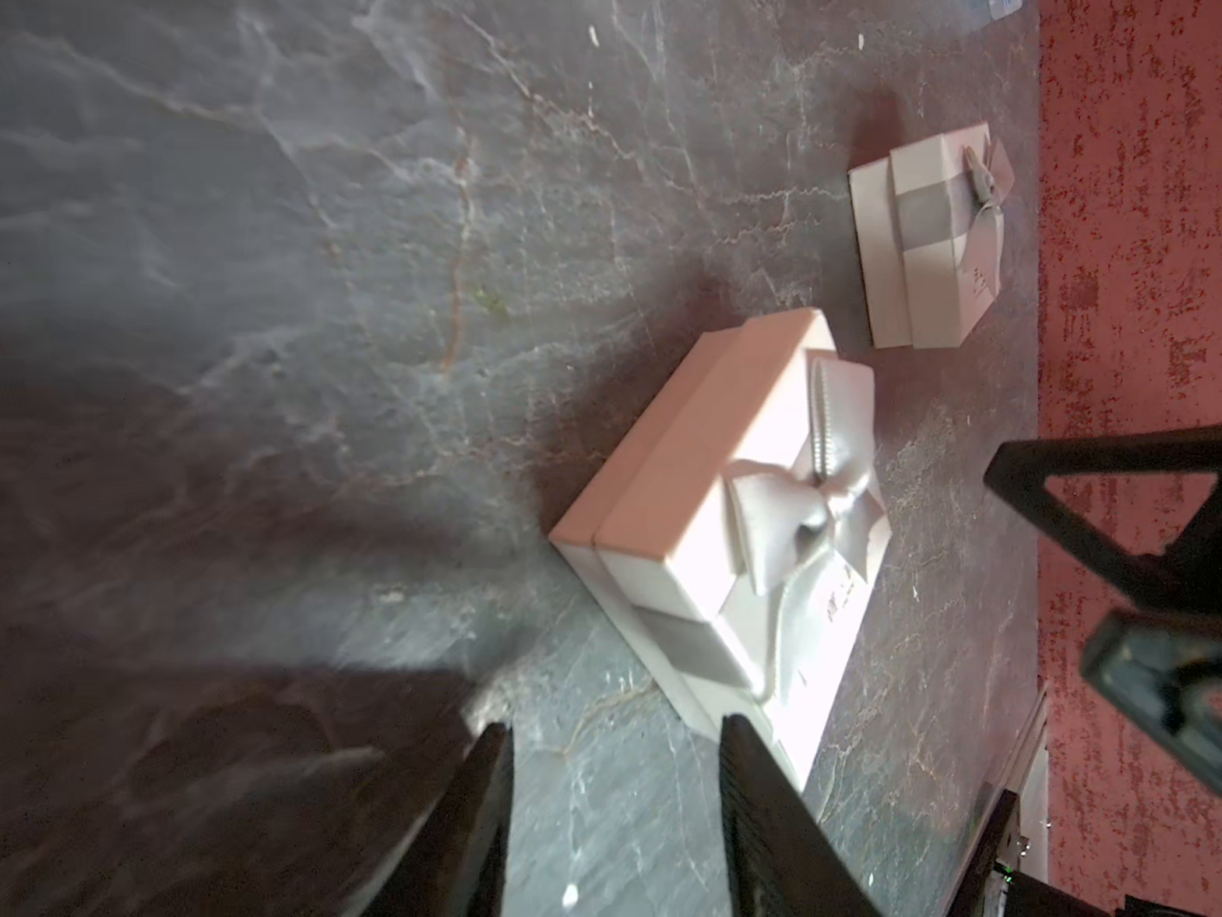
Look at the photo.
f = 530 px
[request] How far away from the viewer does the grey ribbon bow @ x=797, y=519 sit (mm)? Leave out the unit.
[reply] 102
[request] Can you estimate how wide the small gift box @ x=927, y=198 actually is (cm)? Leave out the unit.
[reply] 6.2
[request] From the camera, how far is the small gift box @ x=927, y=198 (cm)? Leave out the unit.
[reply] 20.2
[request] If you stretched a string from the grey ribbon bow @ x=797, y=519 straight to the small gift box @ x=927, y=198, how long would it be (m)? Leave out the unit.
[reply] 0.165
